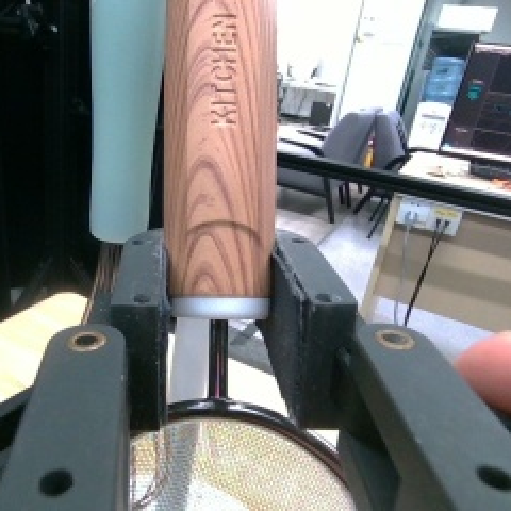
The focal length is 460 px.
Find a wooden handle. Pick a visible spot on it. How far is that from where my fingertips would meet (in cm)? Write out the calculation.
Where the fingertips would meet: at (224, 282), depth ~ 11.2 cm
Wooden handle: at (218, 139), depth ~ 9.5 cm
Ahead = object depth - fingertip depth = 9.5 - 11.2 = -1.7 cm
Right of the fingertips ~ -0.3 cm
Down from the fingertips ~ -3.0 cm
Distance = sqrt(ahead**2 + right**2 + down**2) = sqrt((-1.7)**2 + (-0.3)**2 + (-3.0)**2) = 3.5 cm
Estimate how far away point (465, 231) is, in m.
1.37
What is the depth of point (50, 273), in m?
1.63
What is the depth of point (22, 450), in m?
0.05
